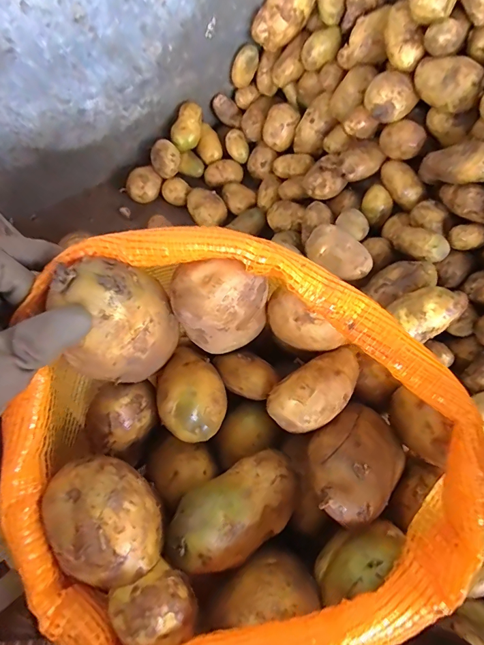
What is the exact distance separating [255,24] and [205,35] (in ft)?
0.33

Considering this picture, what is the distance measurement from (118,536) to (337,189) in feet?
2.20

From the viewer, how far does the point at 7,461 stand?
0.806ft

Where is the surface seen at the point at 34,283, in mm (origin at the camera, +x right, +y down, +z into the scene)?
(-133, -25, 246)

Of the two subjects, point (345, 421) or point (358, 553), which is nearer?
point (358, 553)

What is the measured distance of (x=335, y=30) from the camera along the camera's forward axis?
71.4 centimetres

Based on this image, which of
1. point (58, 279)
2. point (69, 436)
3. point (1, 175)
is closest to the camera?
point (58, 279)

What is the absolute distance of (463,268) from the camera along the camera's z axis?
2.082ft

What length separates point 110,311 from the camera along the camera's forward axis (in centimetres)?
24.2

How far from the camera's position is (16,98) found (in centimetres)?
65.0

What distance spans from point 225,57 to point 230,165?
207mm

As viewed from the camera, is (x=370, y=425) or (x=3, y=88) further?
(x=3, y=88)

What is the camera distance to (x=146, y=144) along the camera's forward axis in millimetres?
838

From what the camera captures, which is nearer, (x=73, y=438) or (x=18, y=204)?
(x=73, y=438)

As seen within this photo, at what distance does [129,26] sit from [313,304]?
67.6cm

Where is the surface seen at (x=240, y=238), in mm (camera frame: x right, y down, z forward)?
(-1, -55, 256)

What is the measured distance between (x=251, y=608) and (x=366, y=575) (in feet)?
0.25

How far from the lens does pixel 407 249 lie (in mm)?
633

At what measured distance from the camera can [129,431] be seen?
309 millimetres

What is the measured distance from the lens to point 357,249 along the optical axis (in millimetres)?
617

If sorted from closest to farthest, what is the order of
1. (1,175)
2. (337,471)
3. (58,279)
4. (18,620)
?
(58,279) < (337,471) < (18,620) < (1,175)

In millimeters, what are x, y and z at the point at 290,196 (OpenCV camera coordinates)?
(97, -255, 778)

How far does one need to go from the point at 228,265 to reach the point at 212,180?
2.074 ft
